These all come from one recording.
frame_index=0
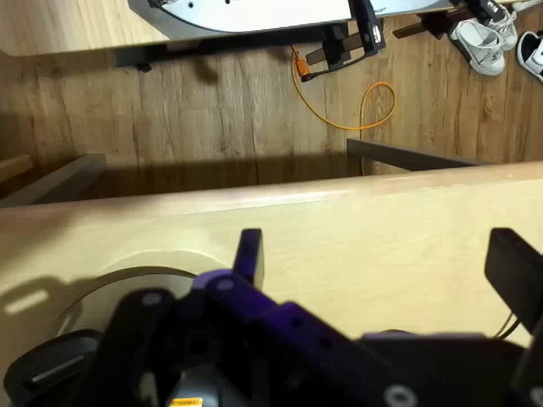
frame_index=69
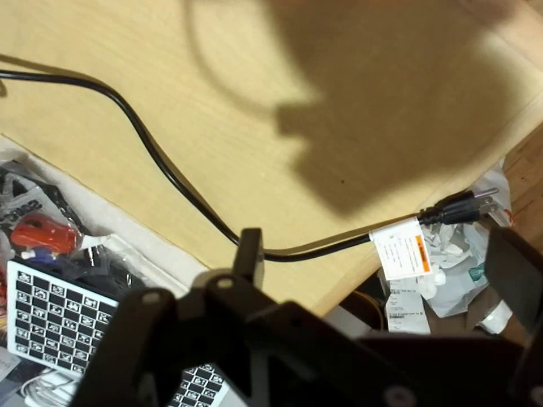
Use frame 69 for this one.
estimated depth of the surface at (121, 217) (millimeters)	494
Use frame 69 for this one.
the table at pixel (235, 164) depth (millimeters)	410
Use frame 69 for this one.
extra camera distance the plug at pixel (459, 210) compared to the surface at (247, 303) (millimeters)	251
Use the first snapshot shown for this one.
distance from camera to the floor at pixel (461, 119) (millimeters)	1569
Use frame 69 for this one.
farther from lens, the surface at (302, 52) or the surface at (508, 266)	surface at (302, 52)
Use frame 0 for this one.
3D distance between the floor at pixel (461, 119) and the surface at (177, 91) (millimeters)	1064
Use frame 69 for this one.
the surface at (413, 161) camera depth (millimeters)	354
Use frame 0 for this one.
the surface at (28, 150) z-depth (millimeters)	1203
